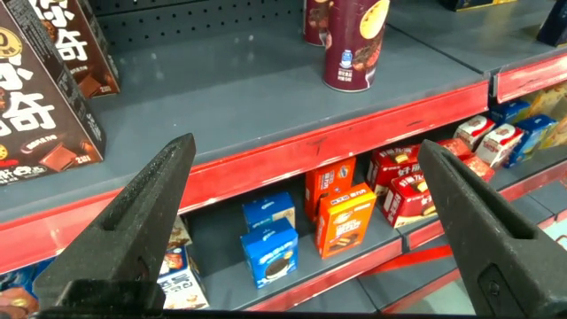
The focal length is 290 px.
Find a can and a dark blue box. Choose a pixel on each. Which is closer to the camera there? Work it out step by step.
Can: pixel (357, 16), depth ~ 30.1 cm
Dark blue box: pixel (270, 243), depth ~ 53.1 cm
Depths: 30.1 < 53.1
Answer: can
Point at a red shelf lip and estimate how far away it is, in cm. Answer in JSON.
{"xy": [523, 80], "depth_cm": 42.5}
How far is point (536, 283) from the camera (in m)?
0.067
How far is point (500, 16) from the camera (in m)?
0.558
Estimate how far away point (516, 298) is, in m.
0.073
